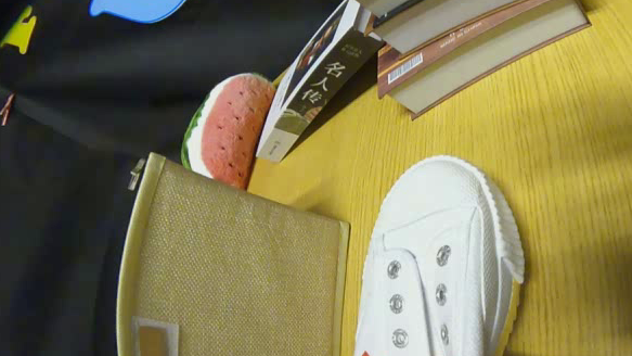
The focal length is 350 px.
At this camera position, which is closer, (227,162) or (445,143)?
(445,143)

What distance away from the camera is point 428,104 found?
281 mm

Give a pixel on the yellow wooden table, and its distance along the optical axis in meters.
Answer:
(613,154), 0.137 meters

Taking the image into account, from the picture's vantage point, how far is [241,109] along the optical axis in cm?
62.6

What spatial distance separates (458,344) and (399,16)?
234mm

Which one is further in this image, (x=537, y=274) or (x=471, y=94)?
(x=471, y=94)

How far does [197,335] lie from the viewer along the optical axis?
8.06 inches

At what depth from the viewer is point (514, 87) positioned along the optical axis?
0.219 m

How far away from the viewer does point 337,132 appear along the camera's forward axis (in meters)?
0.414

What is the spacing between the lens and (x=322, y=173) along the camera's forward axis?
40.6 centimetres

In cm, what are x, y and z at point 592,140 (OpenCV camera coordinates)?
(14.6, -3.0, 15.1)

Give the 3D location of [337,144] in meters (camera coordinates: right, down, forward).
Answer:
(0.023, -0.042, 0.401)

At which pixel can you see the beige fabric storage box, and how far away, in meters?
[232,330], 0.220 meters

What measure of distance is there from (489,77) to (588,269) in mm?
185

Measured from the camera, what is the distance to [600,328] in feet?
0.354

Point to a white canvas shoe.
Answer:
[438, 264]

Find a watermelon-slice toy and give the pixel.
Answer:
(232,128)

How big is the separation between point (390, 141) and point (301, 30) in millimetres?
550

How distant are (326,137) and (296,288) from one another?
0.230m

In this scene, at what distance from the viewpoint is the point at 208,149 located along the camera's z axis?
0.574m

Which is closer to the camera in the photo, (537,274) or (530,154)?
(537,274)
